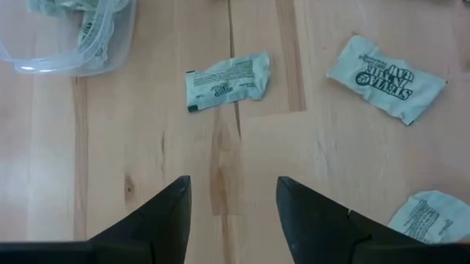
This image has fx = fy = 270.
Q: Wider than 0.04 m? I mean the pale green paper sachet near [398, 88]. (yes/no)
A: no
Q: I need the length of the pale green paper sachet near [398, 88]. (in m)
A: 0.057 m
